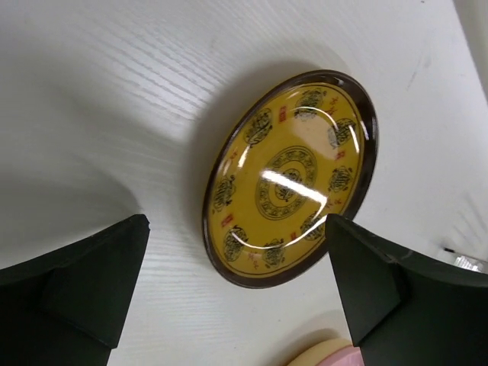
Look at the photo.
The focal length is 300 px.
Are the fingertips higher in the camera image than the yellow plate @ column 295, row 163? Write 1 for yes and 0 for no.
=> 0
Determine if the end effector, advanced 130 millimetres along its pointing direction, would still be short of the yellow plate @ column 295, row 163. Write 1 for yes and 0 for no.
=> 0
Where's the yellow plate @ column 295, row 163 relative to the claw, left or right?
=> Right
